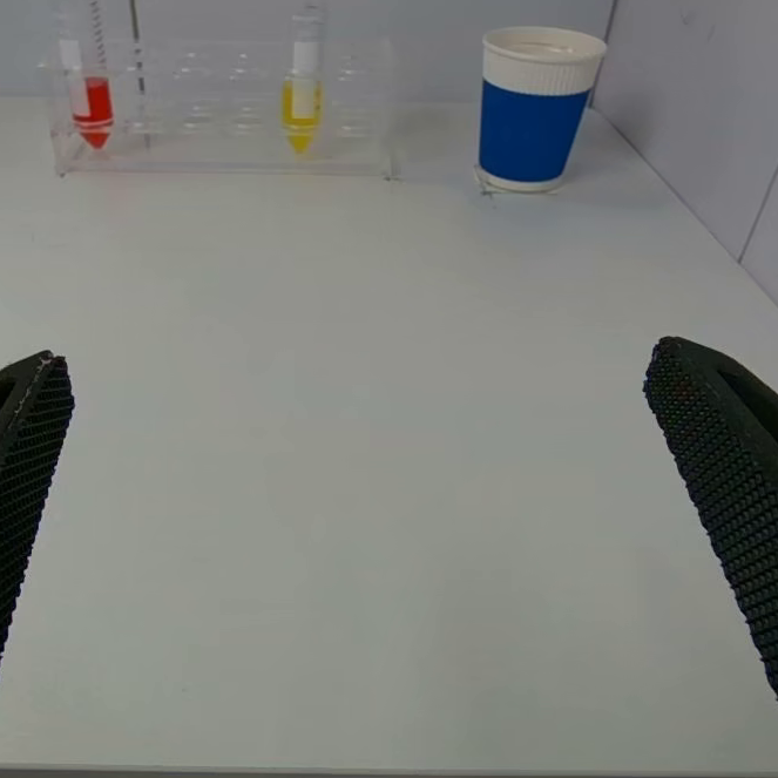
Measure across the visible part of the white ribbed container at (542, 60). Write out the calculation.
True size ≈ 10.9 cm
Edges: (538, 191), (545, 27)
Apparent size = √((545 - 538)² + (191 - 27)²) = 164 px
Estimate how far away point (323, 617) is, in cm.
25.0
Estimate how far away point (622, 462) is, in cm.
31.1
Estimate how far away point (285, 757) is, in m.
0.21
